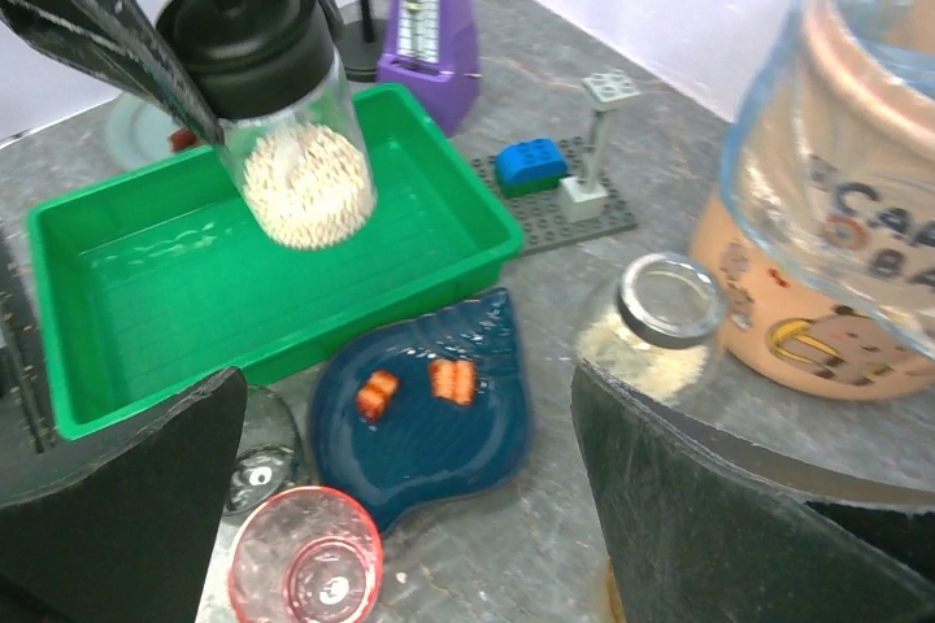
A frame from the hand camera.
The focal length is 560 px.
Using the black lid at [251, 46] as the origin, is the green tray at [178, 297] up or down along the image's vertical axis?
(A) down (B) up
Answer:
(A) down
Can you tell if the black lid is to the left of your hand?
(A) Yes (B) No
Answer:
(A) Yes
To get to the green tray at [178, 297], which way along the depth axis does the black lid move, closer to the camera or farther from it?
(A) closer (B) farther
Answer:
(B) farther
